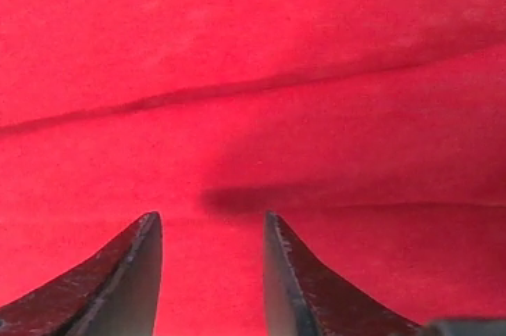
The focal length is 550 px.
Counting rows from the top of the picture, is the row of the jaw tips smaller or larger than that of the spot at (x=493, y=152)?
larger
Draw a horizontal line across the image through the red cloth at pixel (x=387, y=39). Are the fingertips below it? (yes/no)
yes
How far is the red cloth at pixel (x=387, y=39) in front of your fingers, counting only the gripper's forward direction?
3.9 cm
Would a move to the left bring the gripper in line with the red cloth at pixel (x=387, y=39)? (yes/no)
no
